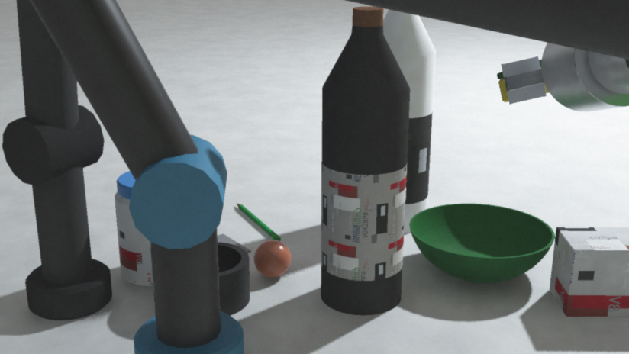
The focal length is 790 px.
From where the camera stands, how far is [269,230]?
3.339 ft

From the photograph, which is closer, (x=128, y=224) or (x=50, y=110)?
(x=50, y=110)

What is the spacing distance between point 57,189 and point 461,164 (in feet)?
2.396

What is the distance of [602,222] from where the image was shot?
1070 mm

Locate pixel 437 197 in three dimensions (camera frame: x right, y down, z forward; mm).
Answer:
(180, 31, 1157)

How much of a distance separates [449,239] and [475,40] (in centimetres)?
170.0

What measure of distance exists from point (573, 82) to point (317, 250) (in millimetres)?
483

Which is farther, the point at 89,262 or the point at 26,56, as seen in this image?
the point at 89,262

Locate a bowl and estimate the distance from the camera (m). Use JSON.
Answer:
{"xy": [481, 239], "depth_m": 0.976}

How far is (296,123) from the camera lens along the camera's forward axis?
155.2cm

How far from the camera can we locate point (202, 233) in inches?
25.42

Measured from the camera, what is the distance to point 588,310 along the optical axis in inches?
32.22

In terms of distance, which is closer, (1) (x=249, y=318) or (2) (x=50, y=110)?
(2) (x=50, y=110)

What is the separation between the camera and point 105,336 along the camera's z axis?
779 mm

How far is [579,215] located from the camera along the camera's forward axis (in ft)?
3.586

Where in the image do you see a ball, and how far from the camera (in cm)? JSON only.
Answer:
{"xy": [272, 259], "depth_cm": 88.2}

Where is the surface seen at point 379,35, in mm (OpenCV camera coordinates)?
(63, -137, 760)

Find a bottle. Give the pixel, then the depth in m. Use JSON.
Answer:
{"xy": [363, 172], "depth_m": 0.771}

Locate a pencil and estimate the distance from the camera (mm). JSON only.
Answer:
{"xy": [259, 223], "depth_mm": 1045}

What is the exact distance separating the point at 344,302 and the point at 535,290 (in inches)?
8.73

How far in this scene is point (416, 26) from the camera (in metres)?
0.966
